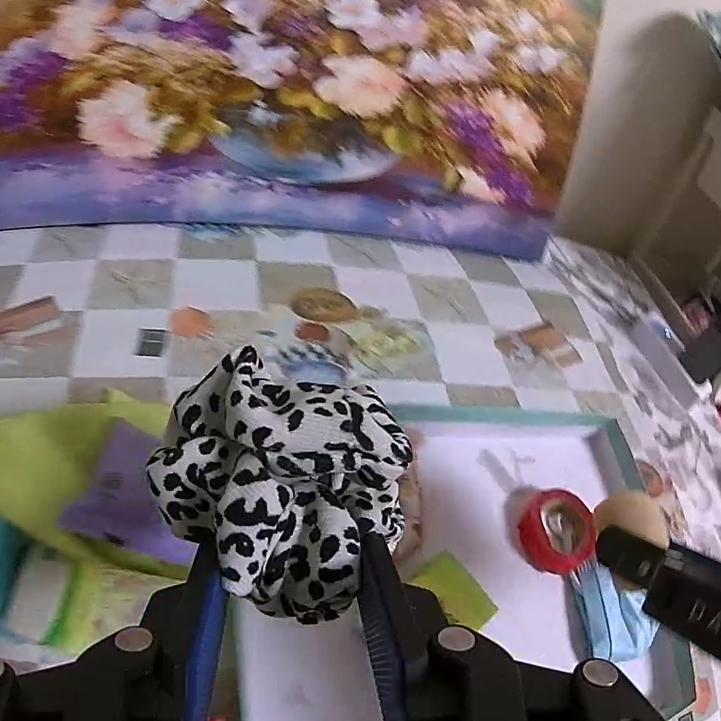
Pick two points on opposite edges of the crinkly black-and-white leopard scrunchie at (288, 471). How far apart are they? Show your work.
Physical span ≈ 5.4 cm
Edge pixels: (231, 593), (326, 385)
Span in pixels = √((326 - 231)² + (593 - 385)²) = 229 px
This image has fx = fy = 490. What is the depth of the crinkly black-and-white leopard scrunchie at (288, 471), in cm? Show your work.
Depth = focal length × physical span / span in pixels = 490 × 5.4 / 229 = 11.6 cm
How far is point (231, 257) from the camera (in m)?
0.394
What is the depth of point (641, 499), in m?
0.187
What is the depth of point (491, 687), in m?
0.063
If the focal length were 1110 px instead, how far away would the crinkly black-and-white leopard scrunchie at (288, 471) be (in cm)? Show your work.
Depth = focal length × physical span / span in pixels = 1110 × 5.4 / 229 = 26.2 cm
